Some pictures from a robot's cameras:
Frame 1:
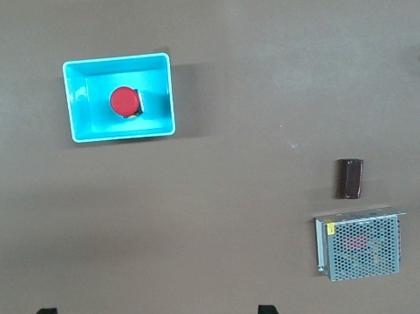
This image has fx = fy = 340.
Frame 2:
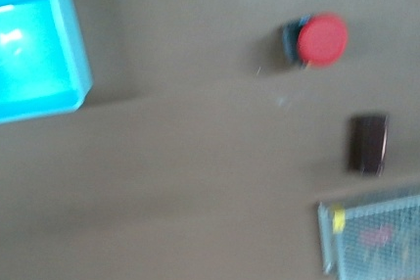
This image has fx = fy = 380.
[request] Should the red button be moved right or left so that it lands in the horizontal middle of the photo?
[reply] left
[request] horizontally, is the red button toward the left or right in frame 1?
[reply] left
